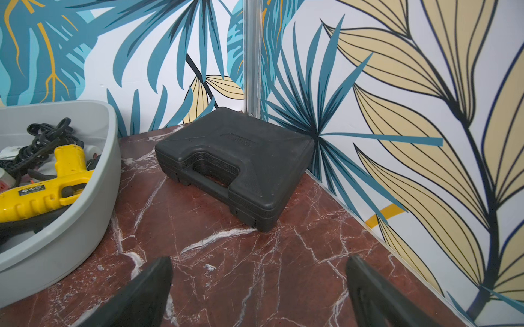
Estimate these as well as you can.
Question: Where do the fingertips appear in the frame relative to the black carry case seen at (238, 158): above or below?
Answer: below

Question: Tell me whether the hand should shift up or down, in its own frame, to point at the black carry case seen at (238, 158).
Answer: down

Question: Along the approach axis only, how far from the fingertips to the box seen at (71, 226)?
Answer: 7.4 cm

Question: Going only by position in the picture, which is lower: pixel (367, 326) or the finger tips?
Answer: pixel (367, 326)

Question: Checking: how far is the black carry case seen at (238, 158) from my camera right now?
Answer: 29.1 cm

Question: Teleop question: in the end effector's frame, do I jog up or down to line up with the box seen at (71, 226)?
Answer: down

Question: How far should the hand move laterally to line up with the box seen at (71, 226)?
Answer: 18.9 cm left

